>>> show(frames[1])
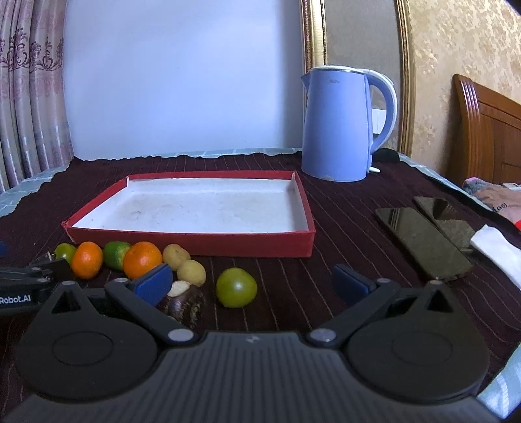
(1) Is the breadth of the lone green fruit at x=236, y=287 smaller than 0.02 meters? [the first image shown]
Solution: no
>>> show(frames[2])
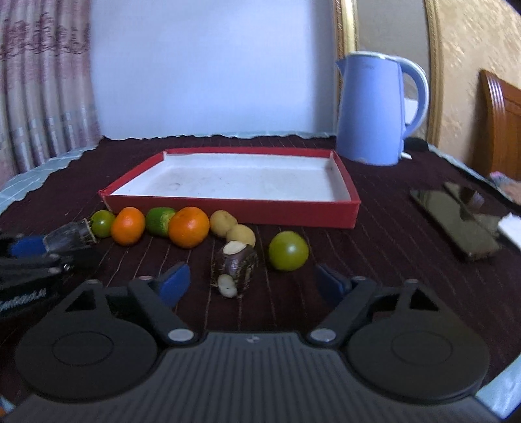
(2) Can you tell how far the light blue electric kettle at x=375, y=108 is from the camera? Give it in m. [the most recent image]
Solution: The depth is 0.403 meters.
